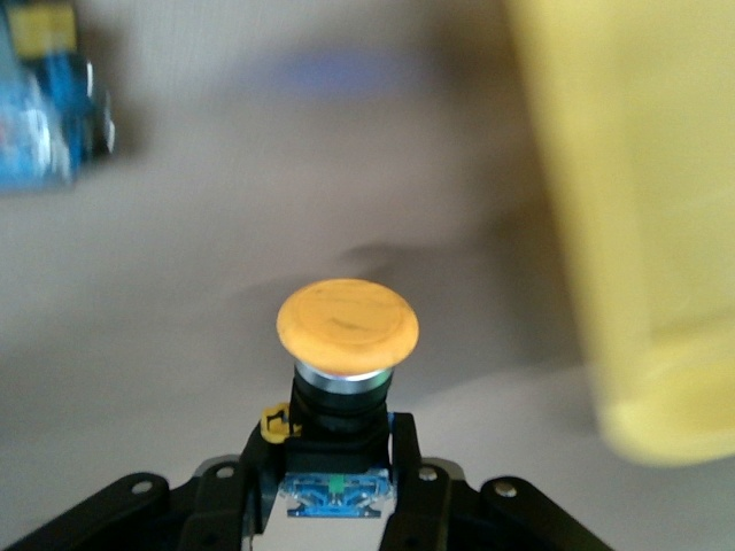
In this image, the depth of the spot at pixel (502, 37) is roughly 13.3 centimetres.
The camera sees the spot at pixel (650, 137) at a depth of 14.7 centimetres.
The distance from the camera to the spot at pixel (381, 441) is 13.9 centimetres.
The range from the camera to the spot at pixel (465, 17) is 13.0 centimetres.
Seen from the camera, the spot at pixel (567, 528) lies at a depth of 9.5 centimetres.
Relative to the camera, the spot at pixel (556, 348) sits at a depth of 18.6 centimetres.
